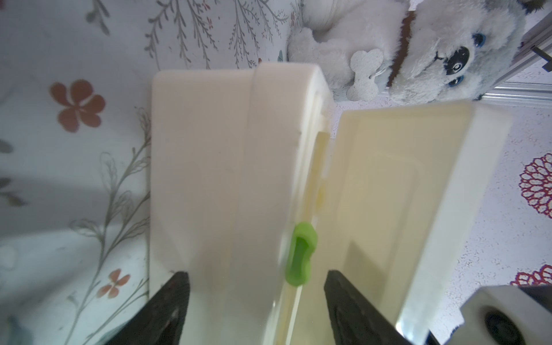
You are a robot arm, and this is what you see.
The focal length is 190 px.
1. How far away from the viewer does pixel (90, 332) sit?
The depth is 9.0 cm.
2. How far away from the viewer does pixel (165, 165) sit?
The depth is 9.2 cm.
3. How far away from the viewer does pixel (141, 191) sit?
The depth is 9.8 cm.
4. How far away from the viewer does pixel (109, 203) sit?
The depth is 8.6 cm.
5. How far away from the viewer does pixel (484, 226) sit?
The depth is 55.9 cm.
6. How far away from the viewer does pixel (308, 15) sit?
The depth is 24.4 cm.
